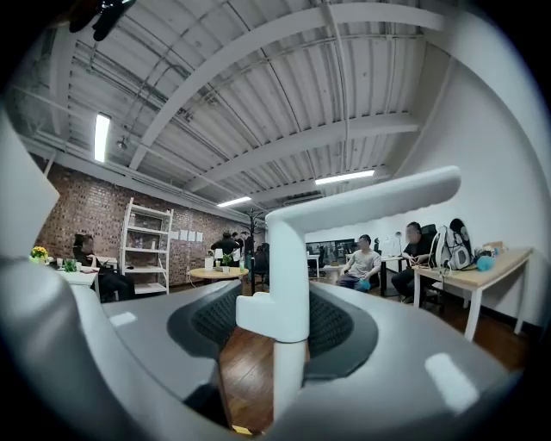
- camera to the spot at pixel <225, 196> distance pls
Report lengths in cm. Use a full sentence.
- The spot at pixel <225, 196> lies at roughly 439.7cm from the camera.
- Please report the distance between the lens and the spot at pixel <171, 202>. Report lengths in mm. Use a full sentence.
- Seen from the camera, the spot at pixel <171, 202> lies at a depth of 3195mm.
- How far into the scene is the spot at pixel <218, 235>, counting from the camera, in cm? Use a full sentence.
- The estimated depth of the spot at pixel <218, 235> from the camera is 463.8cm.
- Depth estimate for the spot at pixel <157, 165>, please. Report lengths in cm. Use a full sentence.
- From where the picture was taken, the spot at pixel <157, 165> is about 243.7cm away.
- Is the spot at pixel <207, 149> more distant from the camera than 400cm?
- no
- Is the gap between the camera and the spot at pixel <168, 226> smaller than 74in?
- no
